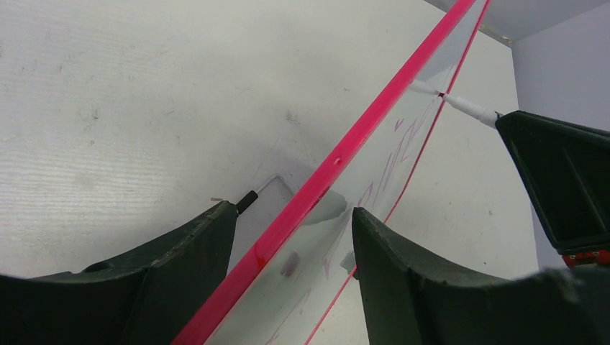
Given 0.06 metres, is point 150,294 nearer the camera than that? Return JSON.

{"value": false}

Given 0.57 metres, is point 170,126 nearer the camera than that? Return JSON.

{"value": true}

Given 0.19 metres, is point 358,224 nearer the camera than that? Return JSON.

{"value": true}

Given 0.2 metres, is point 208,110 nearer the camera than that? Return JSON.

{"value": false}

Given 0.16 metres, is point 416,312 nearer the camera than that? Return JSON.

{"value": true}

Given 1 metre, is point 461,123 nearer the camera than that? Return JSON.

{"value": true}

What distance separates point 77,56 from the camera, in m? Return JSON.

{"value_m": 0.258}

